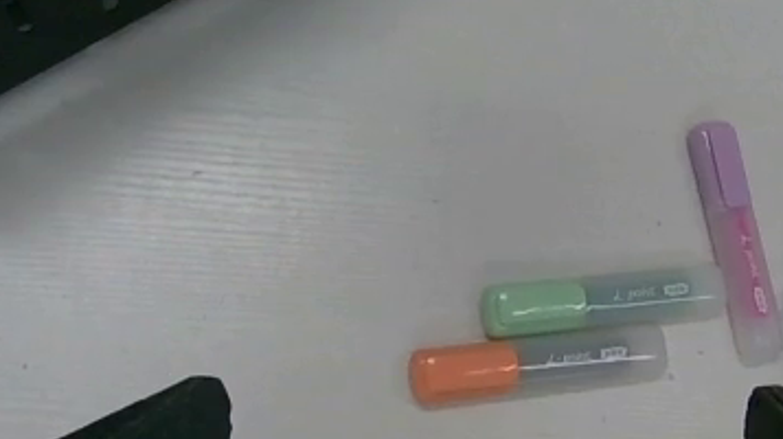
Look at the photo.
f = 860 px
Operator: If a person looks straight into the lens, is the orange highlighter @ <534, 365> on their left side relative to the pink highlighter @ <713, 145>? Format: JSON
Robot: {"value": "no"}
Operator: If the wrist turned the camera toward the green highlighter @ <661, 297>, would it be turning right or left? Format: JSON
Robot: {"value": "right"}
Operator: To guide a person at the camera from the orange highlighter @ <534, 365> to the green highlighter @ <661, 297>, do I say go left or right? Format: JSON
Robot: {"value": "right"}
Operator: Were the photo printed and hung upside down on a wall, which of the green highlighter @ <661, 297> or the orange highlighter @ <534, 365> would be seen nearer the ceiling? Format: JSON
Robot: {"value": "the orange highlighter"}
